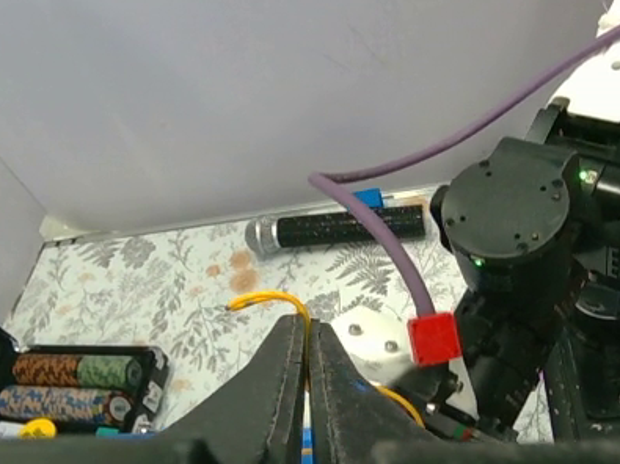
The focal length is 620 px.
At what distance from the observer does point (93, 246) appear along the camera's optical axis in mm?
932

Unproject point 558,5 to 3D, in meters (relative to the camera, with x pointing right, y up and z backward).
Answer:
(0.257, 0.235, -0.643)

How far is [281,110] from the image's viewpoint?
0.777 meters

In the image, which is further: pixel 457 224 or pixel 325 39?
pixel 325 39

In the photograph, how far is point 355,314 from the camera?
27.5 centimetres

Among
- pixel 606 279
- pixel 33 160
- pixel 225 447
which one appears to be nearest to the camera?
pixel 225 447

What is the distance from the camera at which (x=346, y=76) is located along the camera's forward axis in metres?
0.732

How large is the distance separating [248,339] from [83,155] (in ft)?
1.231

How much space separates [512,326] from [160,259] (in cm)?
63.8

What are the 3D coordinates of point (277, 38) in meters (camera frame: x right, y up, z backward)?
(-0.037, 0.217, -0.702)

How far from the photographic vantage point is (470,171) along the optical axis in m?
0.295

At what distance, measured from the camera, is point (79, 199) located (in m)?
0.957

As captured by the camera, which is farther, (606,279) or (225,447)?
(606,279)

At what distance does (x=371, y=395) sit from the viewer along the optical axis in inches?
3.68

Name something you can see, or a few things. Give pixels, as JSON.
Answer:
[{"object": "yellow cable", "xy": [259, 297]}]

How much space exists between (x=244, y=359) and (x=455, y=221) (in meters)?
0.478

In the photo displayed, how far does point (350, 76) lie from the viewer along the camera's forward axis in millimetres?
732

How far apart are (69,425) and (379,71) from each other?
538 mm
